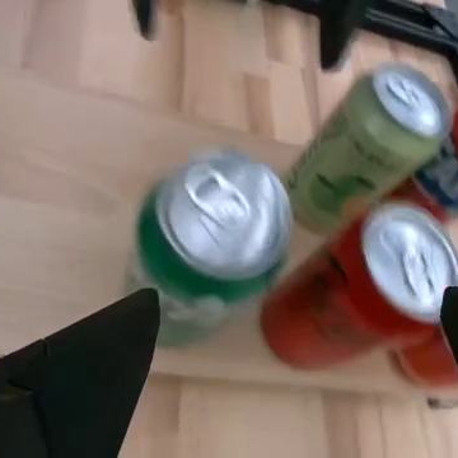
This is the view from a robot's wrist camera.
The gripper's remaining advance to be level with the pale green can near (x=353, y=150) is 15.4 centimeters.
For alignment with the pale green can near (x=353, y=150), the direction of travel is right.
